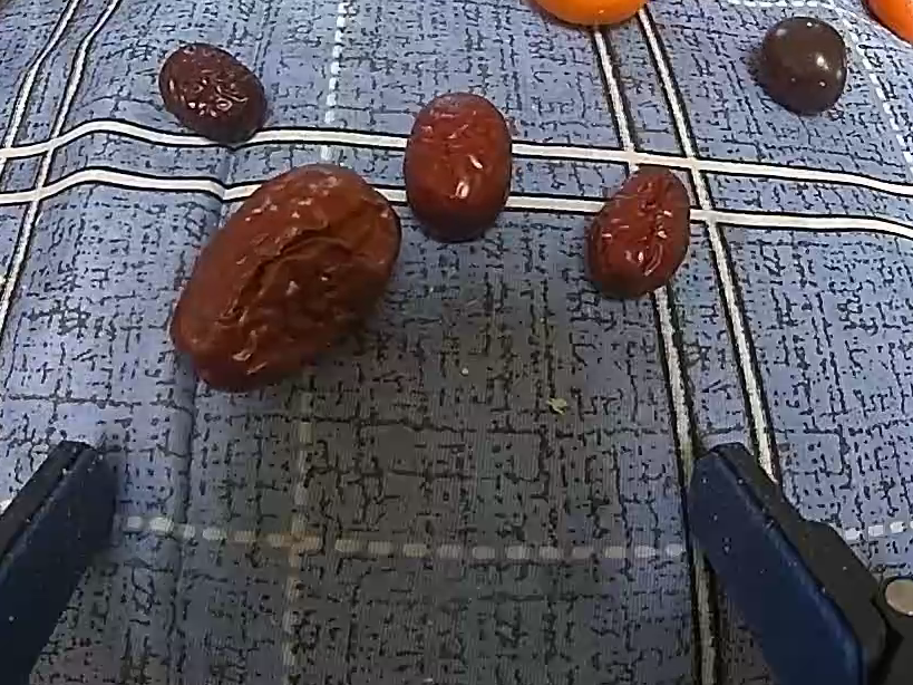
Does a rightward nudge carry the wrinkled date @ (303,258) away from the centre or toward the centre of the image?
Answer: toward the centre
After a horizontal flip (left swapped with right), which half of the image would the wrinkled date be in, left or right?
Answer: right
